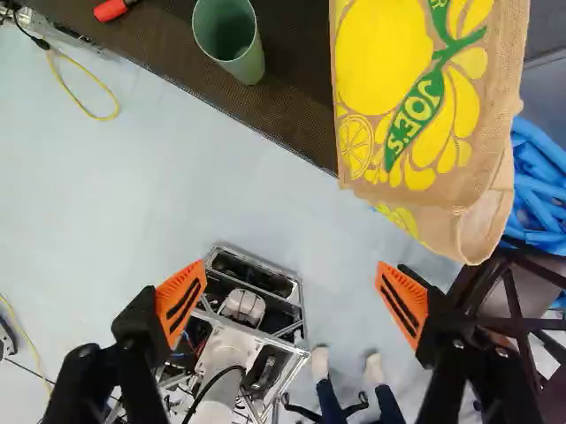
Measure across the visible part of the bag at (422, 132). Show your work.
Real size ≈ 27.3 cm
Edges: (335, 132), (509, 132)
Apparent size = 509 - 335 = 174 px
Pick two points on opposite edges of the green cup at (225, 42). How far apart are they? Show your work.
Real size ≈ 8.9 cm
Edges: (197, 42), (260, 42)
Apparent size = 260 - 197 = 63 px
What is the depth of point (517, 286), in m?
0.82
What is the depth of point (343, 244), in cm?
125.6
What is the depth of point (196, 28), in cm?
28.1
